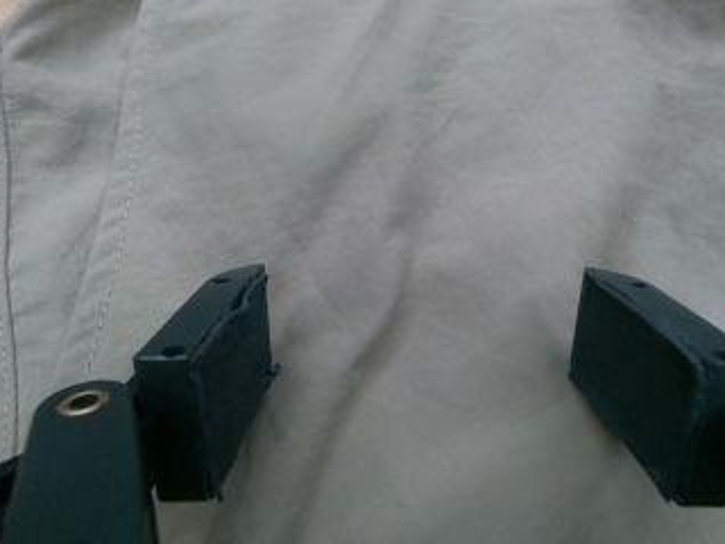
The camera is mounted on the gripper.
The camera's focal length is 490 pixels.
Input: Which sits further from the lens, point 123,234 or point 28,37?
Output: Point 28,37
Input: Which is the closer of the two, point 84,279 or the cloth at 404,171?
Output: Point 84,279
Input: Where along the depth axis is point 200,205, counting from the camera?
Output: About 130 mm
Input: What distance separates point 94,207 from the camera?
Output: About 124 mm
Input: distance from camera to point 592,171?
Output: About 141 mm
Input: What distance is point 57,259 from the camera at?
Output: About 111 mm
